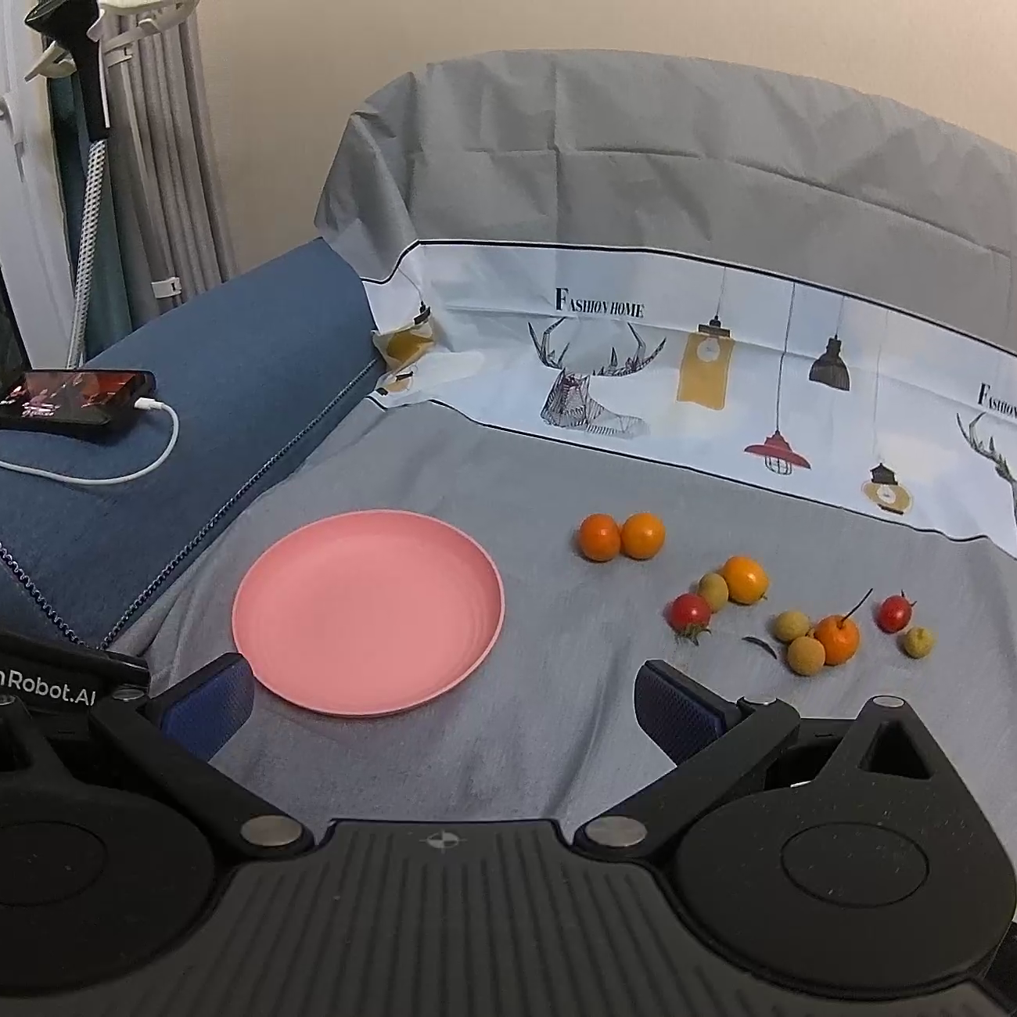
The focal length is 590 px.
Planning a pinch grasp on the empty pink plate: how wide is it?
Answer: 7.9 inches
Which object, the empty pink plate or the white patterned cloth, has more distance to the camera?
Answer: the white patterned cloth
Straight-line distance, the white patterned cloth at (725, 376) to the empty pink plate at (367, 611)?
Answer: 20.6 inches
